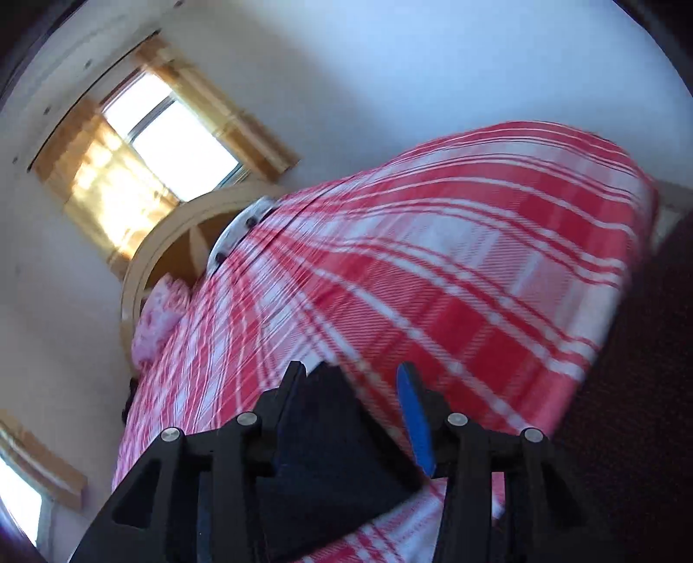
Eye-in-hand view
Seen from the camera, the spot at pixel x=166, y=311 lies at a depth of 1.2 m.
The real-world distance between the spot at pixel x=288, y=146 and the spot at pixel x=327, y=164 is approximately 0.3 m.
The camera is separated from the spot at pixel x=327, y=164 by 1.9 m.
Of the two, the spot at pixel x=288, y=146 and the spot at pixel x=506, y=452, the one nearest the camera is the spot at pixel x=506, y=452.
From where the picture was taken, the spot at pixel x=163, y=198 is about 1.4 m away.
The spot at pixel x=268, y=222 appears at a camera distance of 1.2 m.
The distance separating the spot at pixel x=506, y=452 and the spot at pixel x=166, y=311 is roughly 1.5 m.
